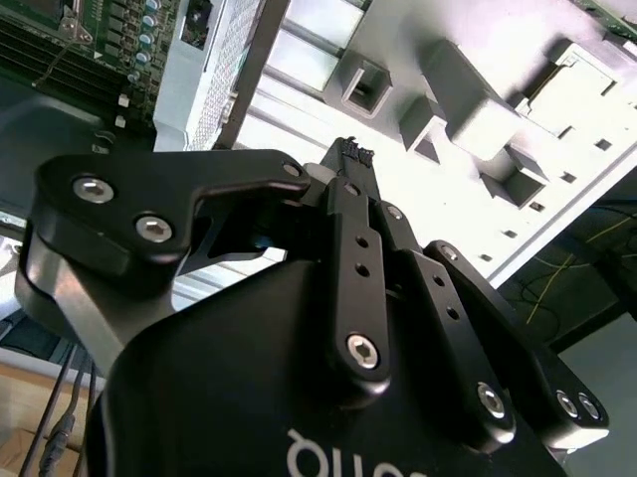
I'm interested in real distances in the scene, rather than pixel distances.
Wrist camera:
- pixel (549, 330)–pixel (132, 277) distance: 202.7 cm
- depth reading for pixel (240, 394): 6.1 cm
- viewer distance to pixel (549, 330): 174.1 cm
- 3D dist pixel (240, 394) to pixel (587, 110): 38.8 cm
- distance from camera to pixel (125, 146): 33.7 cm
